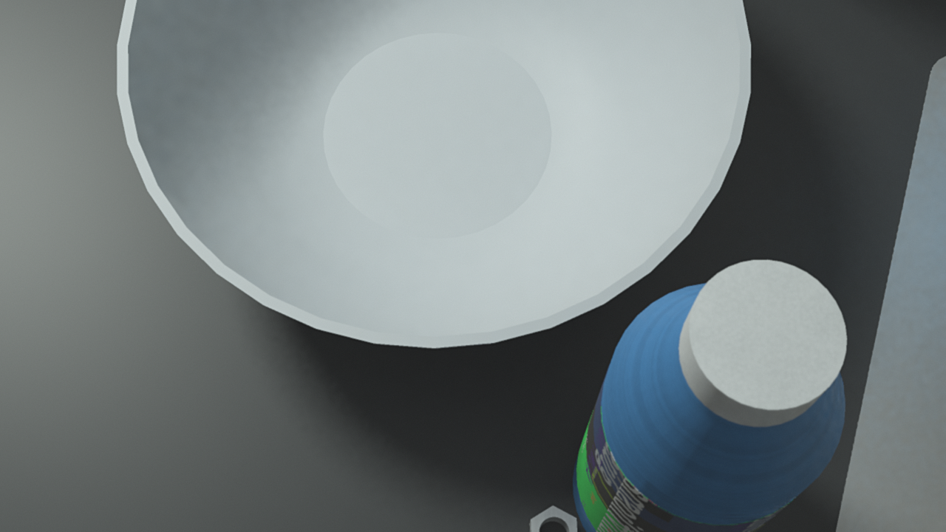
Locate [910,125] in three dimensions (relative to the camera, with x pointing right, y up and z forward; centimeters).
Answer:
(13.9, 4.5, 43.8)

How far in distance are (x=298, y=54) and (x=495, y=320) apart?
0.381 ft

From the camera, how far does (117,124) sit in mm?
436

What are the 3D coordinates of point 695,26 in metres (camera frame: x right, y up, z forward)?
(0.065, 0.070, 0.403)

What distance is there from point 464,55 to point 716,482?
19.8cm

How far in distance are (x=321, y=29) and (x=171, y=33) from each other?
0.06 metres

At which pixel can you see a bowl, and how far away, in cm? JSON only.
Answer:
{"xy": [433, 151], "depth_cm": 42.9}

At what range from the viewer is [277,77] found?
0.43m

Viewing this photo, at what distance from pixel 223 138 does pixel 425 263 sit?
0.07m

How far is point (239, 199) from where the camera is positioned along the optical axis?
1.322 feet

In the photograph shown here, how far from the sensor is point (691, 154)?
0.39 metres

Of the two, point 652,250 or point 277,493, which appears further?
point 277,493

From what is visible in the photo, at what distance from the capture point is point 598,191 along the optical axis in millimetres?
416

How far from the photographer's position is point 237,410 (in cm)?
40.3

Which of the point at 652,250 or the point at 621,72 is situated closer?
the point at 652,250

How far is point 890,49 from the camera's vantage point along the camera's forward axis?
17.63 inches

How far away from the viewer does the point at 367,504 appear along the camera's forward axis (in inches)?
15.50
